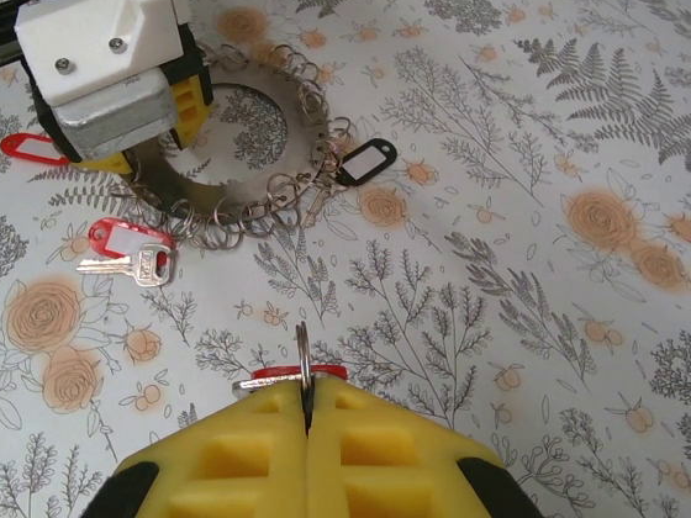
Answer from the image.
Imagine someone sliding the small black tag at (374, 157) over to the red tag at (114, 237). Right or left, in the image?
left
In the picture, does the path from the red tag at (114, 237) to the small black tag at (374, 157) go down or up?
up
